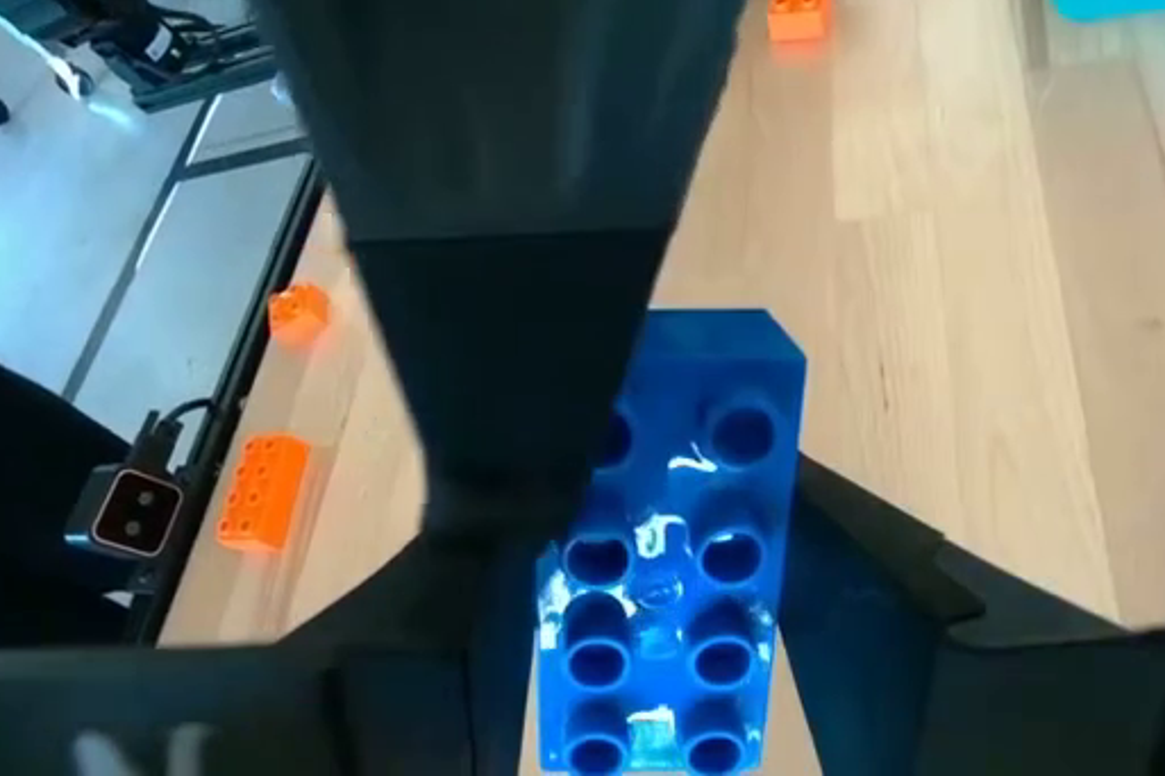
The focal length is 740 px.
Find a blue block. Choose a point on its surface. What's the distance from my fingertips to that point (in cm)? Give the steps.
Where the fingertips would meet: pixel (652, 489), depth ~ 10.9 cm
Blue block: pixel (668, 561), depth ~ 9.1 cm
Forward = object depth - fingertip depth = 9.1 - 10.9 = -1.8 cm
Right of the fingertips ~ 0.0 cm
Down from the fingertips ~ 0.6 cm
Distance = sqrt(forward**2 + right**2 + down**2) = sqrt((-1.8)**2 + 0.0**2 + 0.6**2) = 1.9 cm
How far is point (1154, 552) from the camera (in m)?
0.265
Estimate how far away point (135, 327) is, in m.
2.114
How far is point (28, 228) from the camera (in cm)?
262.4
